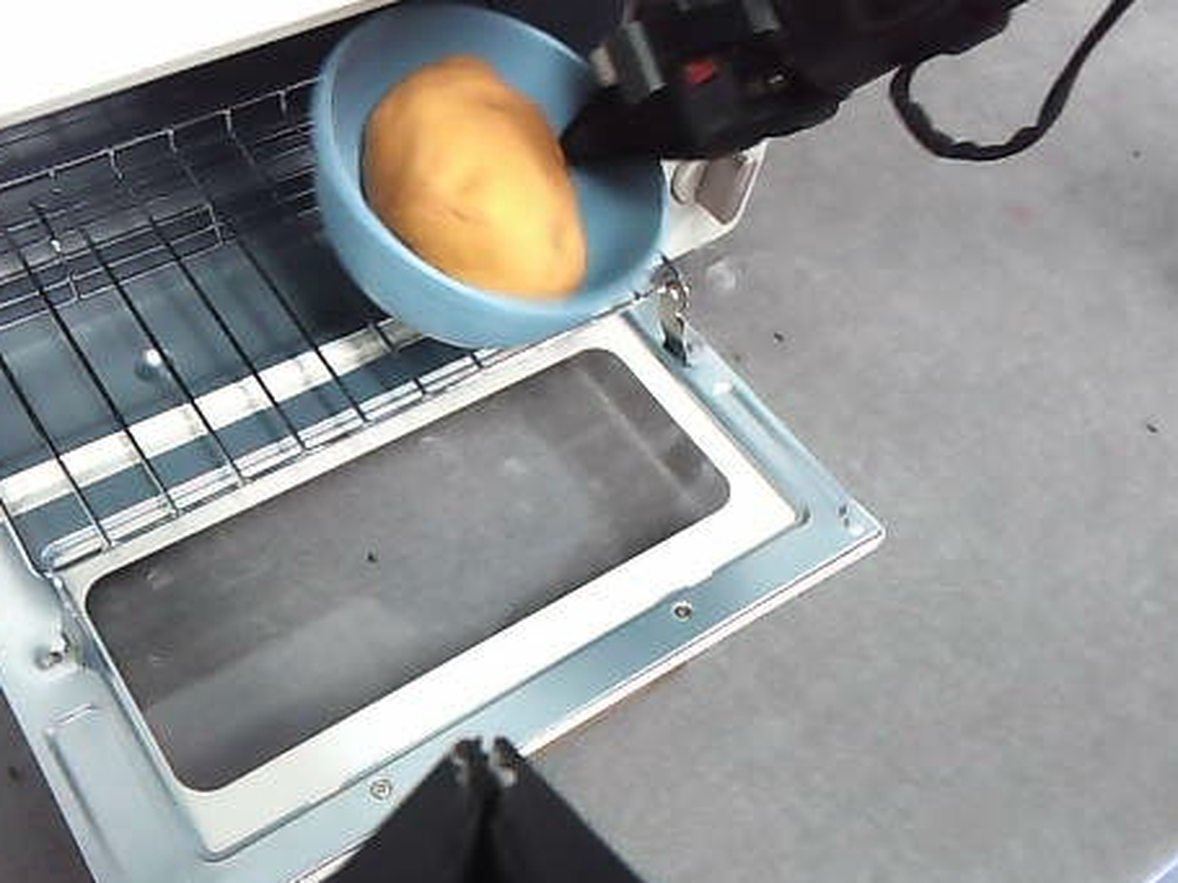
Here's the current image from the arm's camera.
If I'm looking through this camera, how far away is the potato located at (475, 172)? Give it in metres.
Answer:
It's about 0.390m away.
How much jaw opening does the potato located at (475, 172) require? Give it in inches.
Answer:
Maybe 3.6in.
